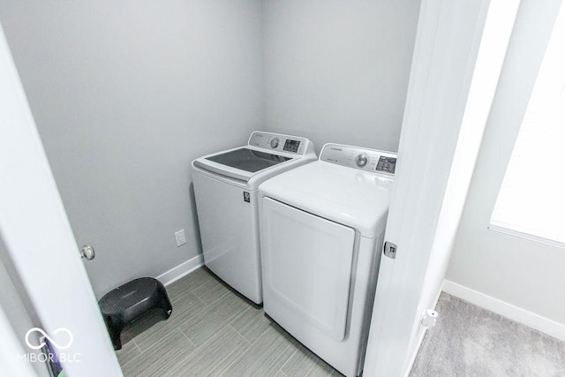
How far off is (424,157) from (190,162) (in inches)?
62.4

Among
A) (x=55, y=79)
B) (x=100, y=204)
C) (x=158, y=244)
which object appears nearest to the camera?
(x=55, y=79)

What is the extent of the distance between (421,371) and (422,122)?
1400 mm

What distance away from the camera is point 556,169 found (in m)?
1.41

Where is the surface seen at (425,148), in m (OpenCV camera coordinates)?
(0.41, -0.11, 0.72)

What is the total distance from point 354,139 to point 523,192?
1.05m

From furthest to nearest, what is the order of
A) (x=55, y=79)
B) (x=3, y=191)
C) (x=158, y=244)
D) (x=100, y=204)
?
1. (x=158, y=244)
2. (x=100, y=204)
3. (x=55, y=79)
4. (x=3, y=191)

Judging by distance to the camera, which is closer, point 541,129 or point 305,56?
point 541,129

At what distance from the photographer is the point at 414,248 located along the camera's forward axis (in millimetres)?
831

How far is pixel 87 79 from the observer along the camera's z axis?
4.40 feet

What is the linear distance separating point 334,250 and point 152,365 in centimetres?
123

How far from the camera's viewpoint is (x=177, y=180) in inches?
73.2

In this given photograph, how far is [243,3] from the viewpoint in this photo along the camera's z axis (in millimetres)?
1876

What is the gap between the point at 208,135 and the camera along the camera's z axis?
1.94 meters

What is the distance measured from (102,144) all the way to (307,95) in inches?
55.2

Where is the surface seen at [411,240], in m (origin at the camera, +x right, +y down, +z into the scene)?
(0.42, 0.17, 0.83)

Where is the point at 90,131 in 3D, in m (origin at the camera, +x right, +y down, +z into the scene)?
(-1.06, -0.32, 1.40)

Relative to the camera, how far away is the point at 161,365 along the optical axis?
142 centimetres

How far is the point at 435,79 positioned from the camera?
0.66 metres

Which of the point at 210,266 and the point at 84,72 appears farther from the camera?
the point at 210,266

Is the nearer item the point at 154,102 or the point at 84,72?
the point at 84,72

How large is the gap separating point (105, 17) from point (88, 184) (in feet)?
2.96

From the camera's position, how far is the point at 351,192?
49.8 inches
